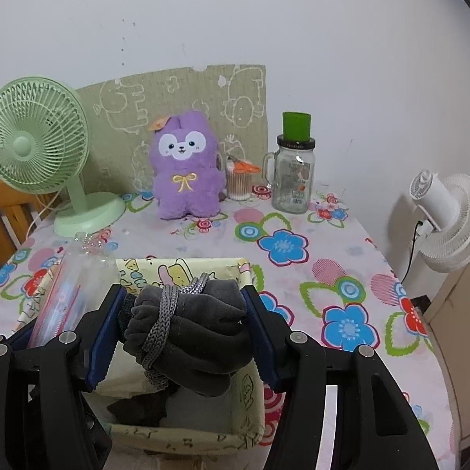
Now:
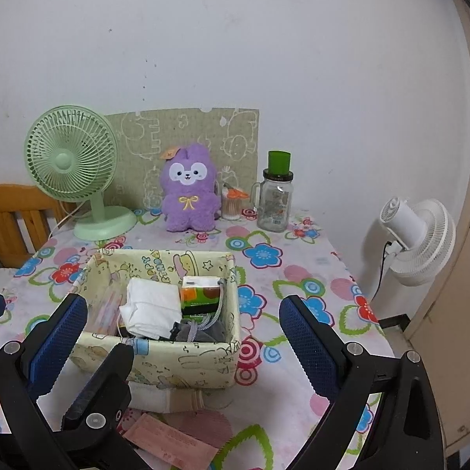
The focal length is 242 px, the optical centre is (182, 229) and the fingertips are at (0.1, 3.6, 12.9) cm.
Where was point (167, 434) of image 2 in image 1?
out of view
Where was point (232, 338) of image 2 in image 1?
[249, 423]
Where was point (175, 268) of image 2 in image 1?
[163, 284]
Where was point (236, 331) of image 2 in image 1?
[256, 413]
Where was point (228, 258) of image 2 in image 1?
[242, 269]
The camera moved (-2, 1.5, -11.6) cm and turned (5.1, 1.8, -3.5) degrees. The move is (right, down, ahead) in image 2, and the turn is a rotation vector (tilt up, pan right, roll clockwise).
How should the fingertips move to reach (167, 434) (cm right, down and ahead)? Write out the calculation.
Same point in image 1: out of view, so can't triangulate
Depth ≈ 18.3 cm
Right of the camera ≈ -1.6 cm
Down from the camera ≈ 21.2 cm
Offset = (right, down, depth) − fingertips = (-1.6, 21.2, 18.3) − (0.1, 3.6, 12.9) = (-1.7, 17.6, 5.4) cm
Is that point where the fingertips would close? no
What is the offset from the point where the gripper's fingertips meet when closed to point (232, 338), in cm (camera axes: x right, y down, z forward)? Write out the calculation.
Same point in image 1: (249, 423)
Lens distortion: too large to triangulate
Depth ≈ 20.0 cm
Right of the camera ≈ 4.5 cm
Down from the camera ≈ 9.9 cm
Offset = (right, down, depth) − fingertips = (4.5, 9.9, 20.0) − (0.1, 3.6, 12.9) = (4.4, 6.3, 7.1) cm
Is that point where the fingertips would close? no
